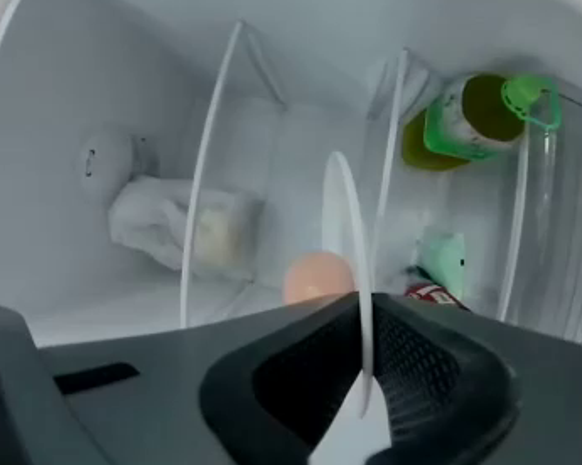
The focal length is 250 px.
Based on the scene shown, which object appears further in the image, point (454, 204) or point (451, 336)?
point (454, 204)

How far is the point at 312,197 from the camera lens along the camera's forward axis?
1.774ft

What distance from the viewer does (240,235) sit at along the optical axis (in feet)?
1.547

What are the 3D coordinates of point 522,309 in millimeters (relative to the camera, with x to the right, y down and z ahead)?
(261, 110, 225)

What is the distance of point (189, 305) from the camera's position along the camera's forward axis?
1.015ft

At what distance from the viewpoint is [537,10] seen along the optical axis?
0.090 meters

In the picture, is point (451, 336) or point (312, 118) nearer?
point (451, 336)

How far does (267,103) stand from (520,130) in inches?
19.45

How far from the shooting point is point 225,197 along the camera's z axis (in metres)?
0.420

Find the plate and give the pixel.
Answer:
(353,238)

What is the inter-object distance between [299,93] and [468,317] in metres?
0.476

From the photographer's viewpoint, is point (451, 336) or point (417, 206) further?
point (417, 206)

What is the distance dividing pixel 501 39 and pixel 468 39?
3.6cm

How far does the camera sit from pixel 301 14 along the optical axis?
0.212 m

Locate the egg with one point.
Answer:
[316, 277]

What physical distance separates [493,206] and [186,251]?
57.0 centimetres

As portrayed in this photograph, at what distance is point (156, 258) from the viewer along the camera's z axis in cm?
43.7

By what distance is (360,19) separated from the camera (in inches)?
7.62

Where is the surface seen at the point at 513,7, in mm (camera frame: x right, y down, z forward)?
(171, -182, 101)
